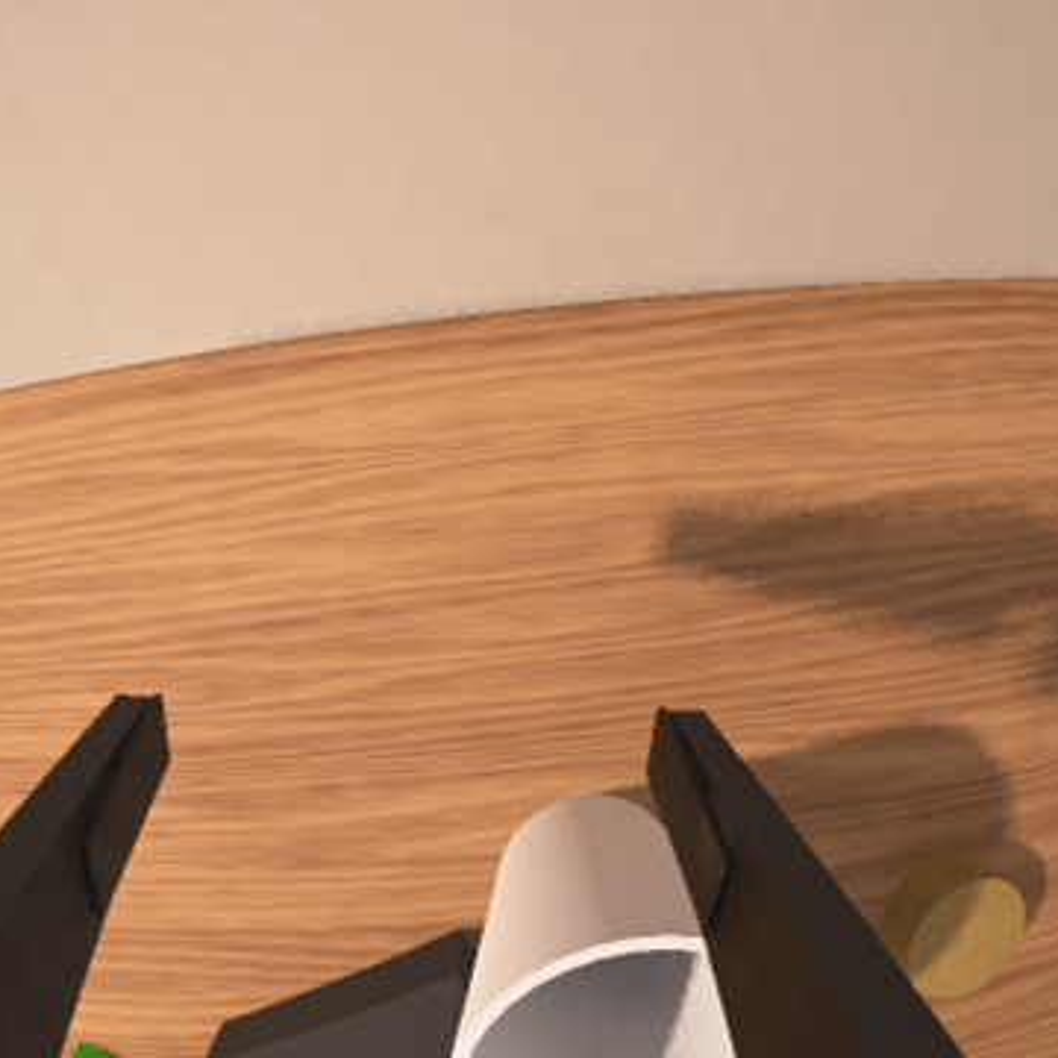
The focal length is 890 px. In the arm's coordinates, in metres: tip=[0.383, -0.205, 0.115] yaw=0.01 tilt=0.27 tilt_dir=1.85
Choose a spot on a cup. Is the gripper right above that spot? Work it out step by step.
Cup: at (583, 912)
Where the gripper would land: (443, 610)
Error right in the picture ≈ 0.036 m
Error up in the picture ≈ -0.049 m
Picture right, in the arm's axes = (cos(yaw), sin(yaw)) = (cos(0.01), sin(0.01)) = (1.000, 0.010)
Picture up, in the arm's axes = (-sin(yaw), cos(yaw)) = (-0.010, 1.000)
Move = error right * picture right + error up * picture up = 0.036 * (1.000, 0.010) + (-0.049) * (-0.010, 1.000) = (0.036, -0.049) m
New position = tip + move = (0.383, -0.205) + (0.036, -0.049) = (0.419, -0.254) m
Length of the move = sqrt(0.036^2 + (-0.049)^2) = 0.061 m
Lined up (within 0.02 m)? 0.061 >= 0.02, so no
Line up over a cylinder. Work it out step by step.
Cylinder: at (953, 924)
Where the gripper would land: (443, 610)
Error right in the picture ≈ 0.173 m
Error up in the picture ≈ -0.099 m
Picture right, in the arm's axes = (cos(yaw), sin(yaw)) = (cos(0.01), sin(0.01)) = (1.000, 0.010)
Picture up, in the arm's axes = (-sin(yaw), cos(yaw)) = (-0.010, 1.000)
Move = error right * picture right + error up * picture up = 0.173 * (1.000, 0.010) + (-0.099) * (-0.010, 1.000) = (0.174, -0.097) m
New position = tip + move = (0.383, -0.205) + (0.174, -0.097) = (0.557, -0.302) m
Length of the move = sqrt(0.174^2 + (-0.097)^2) = 0.199 m
Lined up to begin with (within 0.02 m)? 0.199 >= 0.02, so no
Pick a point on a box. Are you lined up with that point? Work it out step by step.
Box: at (365, 1012)
Where the gripper would land: (443, 610)
Error right in the picture ≈ -0.018 m
Error up in the picture ≈ -0.123 m
Picture right, in the arm's axes = (cos(yaw), sin(yaw)) = (cos(0.01), sin(0.01)) = (1.000, 0.010)
Picture up, in the arm's axes = (-sin(yaw), cos(yaw)) = (-0.010, 1.000)
Move = error right * picture right + error up * picture up = -0.018 * (1.000, 0.010) + (-0.123) * (-0.010, 1.000) = (-0.017, -0.123) m
New position = tip + move = (0.383, -0.205) + (-0.017, -0.123) = (0.366, -0.328) m
Length of the move = sqrt((-0.017)^2 + (-0.123)^2) = 0.124 m
Lined up (within 0.02 m)? 0.124 >= 0.02, so no
